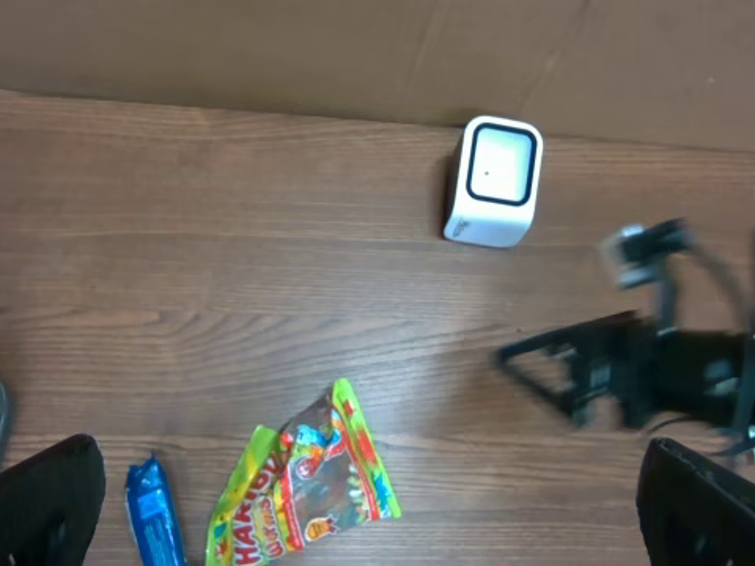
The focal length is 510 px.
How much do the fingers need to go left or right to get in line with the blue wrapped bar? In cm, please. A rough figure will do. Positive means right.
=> -18
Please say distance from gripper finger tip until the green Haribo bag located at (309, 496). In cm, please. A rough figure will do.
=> 39
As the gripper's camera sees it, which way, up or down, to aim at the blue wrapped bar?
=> down
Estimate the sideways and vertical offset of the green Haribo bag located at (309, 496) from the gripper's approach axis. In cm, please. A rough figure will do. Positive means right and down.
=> [-5, 29]
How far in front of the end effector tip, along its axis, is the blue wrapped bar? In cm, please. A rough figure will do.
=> 23
